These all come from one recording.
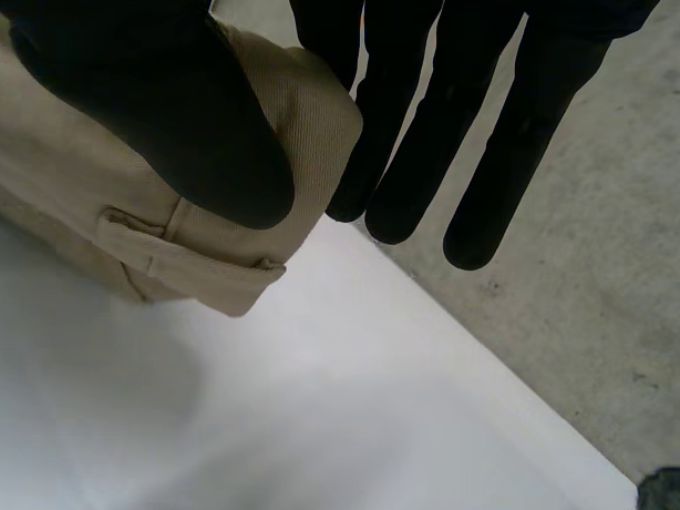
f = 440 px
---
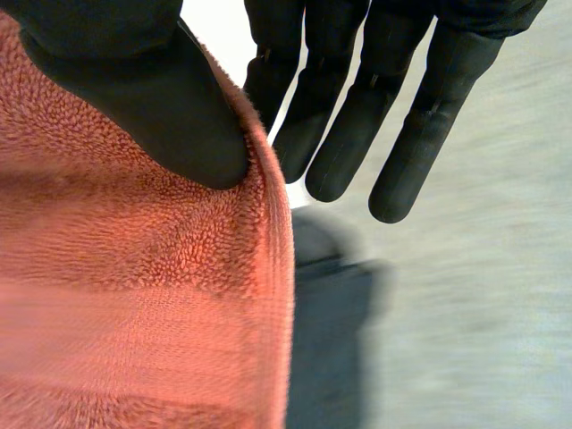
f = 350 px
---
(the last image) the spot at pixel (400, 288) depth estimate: 0.64m
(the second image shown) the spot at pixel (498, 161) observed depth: 0.52m
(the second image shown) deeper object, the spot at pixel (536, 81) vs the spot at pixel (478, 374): the spot at pixel (478, 374)
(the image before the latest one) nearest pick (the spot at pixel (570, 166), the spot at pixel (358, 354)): the spot at pixel (358, 354)
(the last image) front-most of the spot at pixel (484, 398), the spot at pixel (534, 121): the spot at pixel (534, 121)
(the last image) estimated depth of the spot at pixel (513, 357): 0.59m
